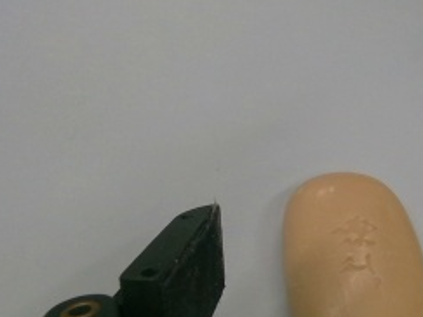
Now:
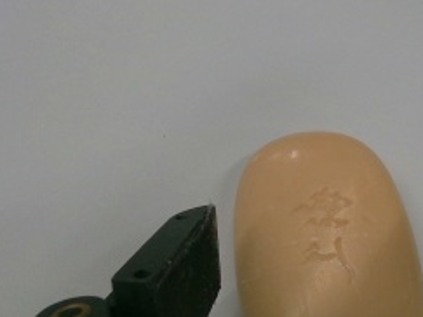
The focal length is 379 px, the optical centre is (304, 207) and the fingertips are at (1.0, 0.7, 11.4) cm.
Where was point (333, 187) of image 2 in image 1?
[363, 215]
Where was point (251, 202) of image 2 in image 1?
[296, 225]
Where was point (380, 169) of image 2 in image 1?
[397, 203]
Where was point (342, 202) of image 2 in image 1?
[370, 227]
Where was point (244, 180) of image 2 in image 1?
[289, 208]
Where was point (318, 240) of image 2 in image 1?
[352, 255]
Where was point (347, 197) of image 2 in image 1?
[373, 224]
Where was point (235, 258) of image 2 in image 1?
[283, 268]
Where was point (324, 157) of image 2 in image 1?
[355, 192]
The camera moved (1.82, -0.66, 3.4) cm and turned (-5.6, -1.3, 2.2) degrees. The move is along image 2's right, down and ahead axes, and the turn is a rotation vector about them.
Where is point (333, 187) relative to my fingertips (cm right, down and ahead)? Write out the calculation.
In image 1: (363, 215)
Lens distortion: small
Corrected for the turn = (363, 215) rotated by (5.6, 1.3, -2.2) degrees = (372, 175)
Parallax in x = 372 - 333 = 39 px
Pixels from centre = 372 - 304 = 68 px
Depth = (focal length × move right - pixels from centre × move ahead) / parallax = (379 × 1.82 - 68 × 3.4) / 39 = (689.78 - 231.2) / 39 = 458.58 / 39 = 11.8 cm
Right of the camera = (x - centre x) × depth / focal length = (333 - 304) × 11.8 / 379 = 0.9 cm
Down from the camera = (y - centre y) × depth / focal length = (187 - 207) × 11.8 / 379 = -0.6 cm
Offset = (right, down, depth) - fingertips = (0.9, -0.6, 11.8) - (1.0, 0.7, 11.4) = (-0.1, -1.3, 0.4) cm
Is that point where the fingertips would close? maybe
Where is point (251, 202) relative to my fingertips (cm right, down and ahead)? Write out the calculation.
In image 1: (296, 225)
Lens distortion: small
Corrected for the turn = (296, 225) rotated by (5.6, 1.3, -2.2) degrees = (305, 188)
Parallax in x = 305 - 251 = 54 px
Pixels from centre = 305 - 304 = 1 px
Depth = (focal length × move right - pixels from centre × move ahead) / parallax = (379 × 1.82 - 1 × 3.4) / 54 = (689.78 - 3.4) / 54 = 686.38 / 54 = 12.7 cm
Right of the camera = (x - centre x) × depth / focal length = (251 - 304) × 12.7 / 379 = -1.8 cm
Down from the camera = (y - centre y) × depth / focal length = (202 - 207) × 12.7 / 379 = -0.2 cm
Offset = (right, down, depth) - fingertips = (-1.8, -0.2, 12.7) - (1.0, 0.7, 11.4) = (-2.8, -0.9, 1.3) cm
Is that point where the fingertips would close? no
